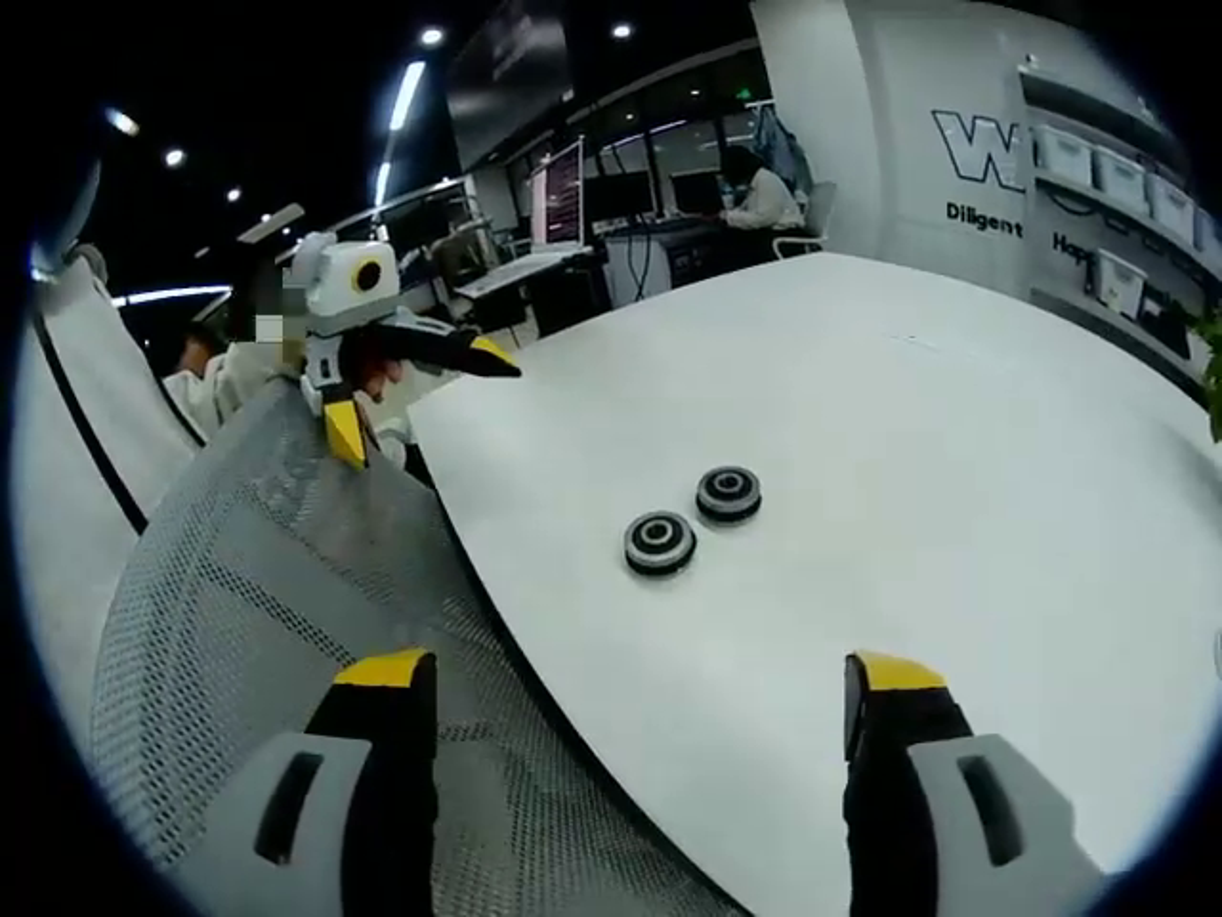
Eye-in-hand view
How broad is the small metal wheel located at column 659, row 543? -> approximately 4.2 cm
